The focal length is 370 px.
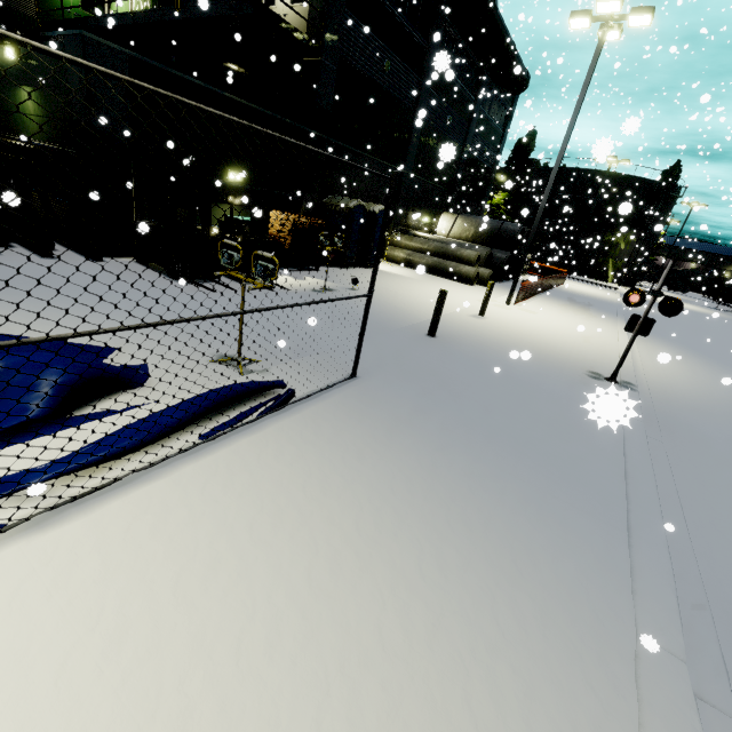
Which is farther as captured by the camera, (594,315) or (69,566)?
(594,315)

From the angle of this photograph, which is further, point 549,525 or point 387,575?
point 549,525

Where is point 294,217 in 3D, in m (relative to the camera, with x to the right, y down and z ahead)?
(-2.56, -5.30, 13.09)

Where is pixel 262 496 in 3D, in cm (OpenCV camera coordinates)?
(-95, 120, 334)

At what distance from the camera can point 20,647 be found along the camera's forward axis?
202 cm

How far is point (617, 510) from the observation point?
4184mm

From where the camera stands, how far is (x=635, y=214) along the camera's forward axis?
4425 centimetres

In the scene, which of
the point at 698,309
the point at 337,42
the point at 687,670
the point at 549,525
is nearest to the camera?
the point at 687,670

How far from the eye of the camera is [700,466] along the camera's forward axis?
622 centimetres

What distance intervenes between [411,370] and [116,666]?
554cm

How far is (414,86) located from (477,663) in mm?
24117

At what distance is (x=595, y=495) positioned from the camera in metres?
4.38

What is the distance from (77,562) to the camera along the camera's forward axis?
2.50 m

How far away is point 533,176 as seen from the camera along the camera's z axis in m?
50.9

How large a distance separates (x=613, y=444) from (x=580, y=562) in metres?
3.05

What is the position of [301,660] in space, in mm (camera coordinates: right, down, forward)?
(-394, 1795, 2230)

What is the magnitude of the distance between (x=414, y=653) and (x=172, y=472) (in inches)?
98.5

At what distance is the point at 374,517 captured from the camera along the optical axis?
3.38 m

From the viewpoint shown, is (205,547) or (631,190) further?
(631,190)

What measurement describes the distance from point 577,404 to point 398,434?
165 inches

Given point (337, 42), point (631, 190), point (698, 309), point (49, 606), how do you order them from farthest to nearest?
1. point (631, 190)
2. point (698, 309)
3. point (337, 42)
4. point (49, 606)

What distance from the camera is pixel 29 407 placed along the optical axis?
3.71 meters

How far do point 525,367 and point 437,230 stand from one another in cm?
2050
